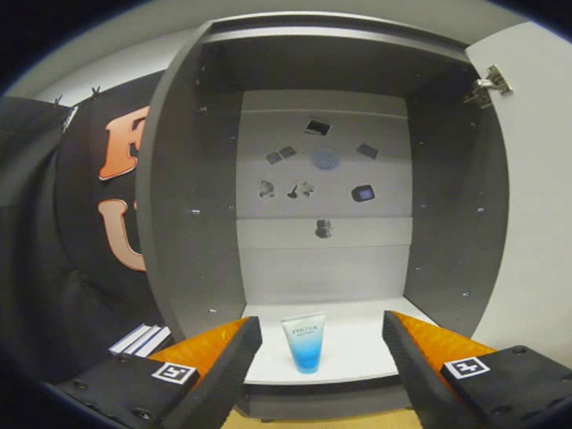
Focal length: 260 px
(1) How far do you reckon the metal hinge at (488,86) is from the open grey cabinet at (189,200)? Reply in plain English.
Solution: The distance is about 0.413 m.
(2) From the camera, how far is the metal hinge at (488,86)? Reply in plain English.
Solution: About 0.212 m from the camera.
(3) Which is farther from the spot the photo was taken from, the open grey cabinet at (189,200) or pixel (228,265)? Reply in plain English.
Solution: Pixel (228,265), it's more distant.
(4) Camera distance of pixel (383,241)? Reply in plain English.
Solution: Its depth is about 0.515 m.
